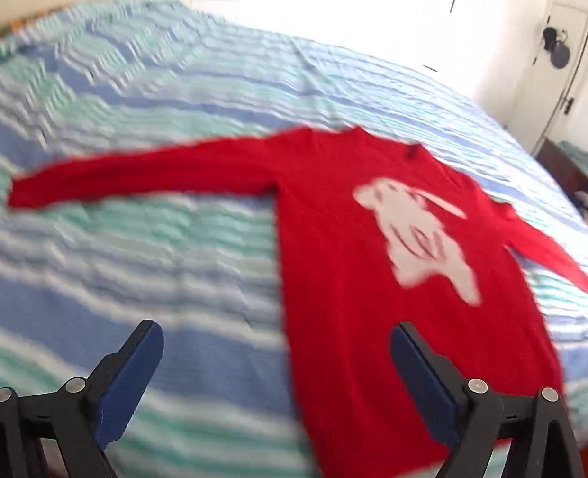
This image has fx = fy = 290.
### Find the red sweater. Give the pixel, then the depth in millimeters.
(374, 288), 249 millimetres

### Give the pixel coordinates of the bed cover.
(112, 270)

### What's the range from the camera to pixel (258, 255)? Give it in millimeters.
253 millimetres

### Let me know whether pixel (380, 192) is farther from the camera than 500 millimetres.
nope

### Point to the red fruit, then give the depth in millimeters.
I can't tell, because I don't see any red fruit.

